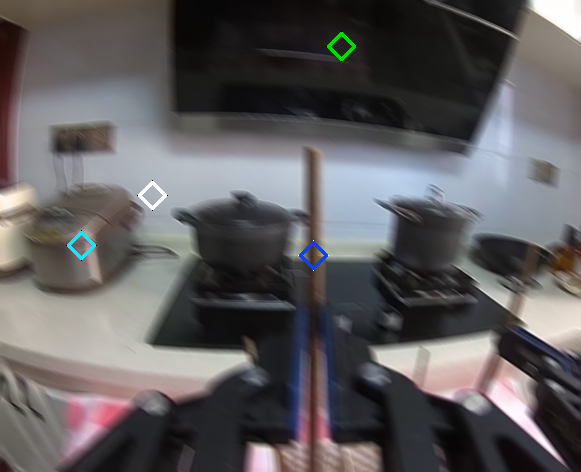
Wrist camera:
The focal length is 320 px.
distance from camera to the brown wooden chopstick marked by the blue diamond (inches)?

around 5.4 inches

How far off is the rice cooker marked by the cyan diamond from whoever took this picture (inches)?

around 23.7 inches

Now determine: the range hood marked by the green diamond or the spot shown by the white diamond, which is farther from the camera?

the spot shown by the white diamond

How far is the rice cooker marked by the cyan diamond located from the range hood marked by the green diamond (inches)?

around 29.7 inches

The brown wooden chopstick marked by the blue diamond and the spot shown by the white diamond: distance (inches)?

around 37.0 inches

